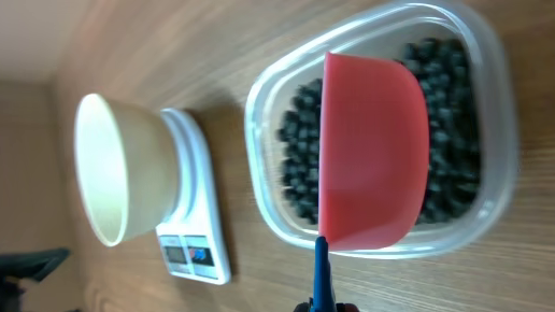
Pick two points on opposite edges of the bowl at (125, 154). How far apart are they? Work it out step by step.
Physical span: about 13.9 cm
Edge pixels: (118, 102), (136, 235)
Span in the image = sqrt((136 - 118)^2 + (235 - 102)^2) = 134 px
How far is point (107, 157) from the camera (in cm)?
44.9
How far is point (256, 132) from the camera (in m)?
0.236
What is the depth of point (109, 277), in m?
0.792
